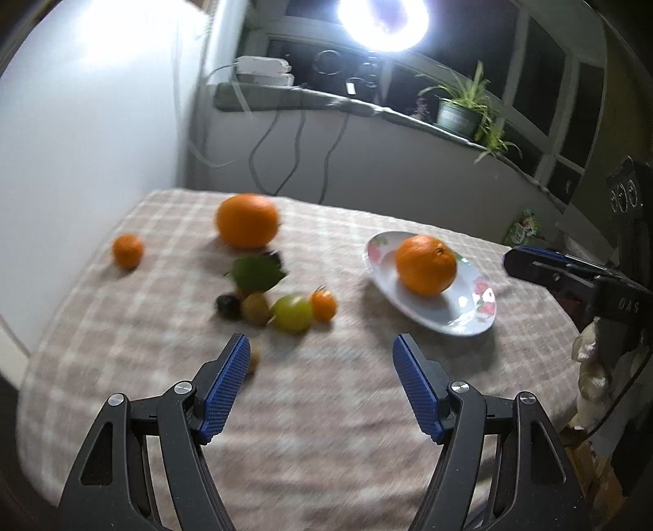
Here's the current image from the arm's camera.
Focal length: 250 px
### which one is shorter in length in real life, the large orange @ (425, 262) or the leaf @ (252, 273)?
leaf

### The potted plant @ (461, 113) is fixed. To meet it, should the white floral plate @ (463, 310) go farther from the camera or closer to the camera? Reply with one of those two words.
farther

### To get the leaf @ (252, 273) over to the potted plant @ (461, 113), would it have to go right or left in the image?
right

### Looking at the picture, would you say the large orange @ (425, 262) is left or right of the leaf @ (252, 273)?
right

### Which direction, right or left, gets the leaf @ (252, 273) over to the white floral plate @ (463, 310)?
right

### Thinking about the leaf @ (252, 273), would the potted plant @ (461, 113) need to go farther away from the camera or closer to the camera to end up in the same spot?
closer

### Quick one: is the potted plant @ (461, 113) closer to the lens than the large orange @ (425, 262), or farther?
farther

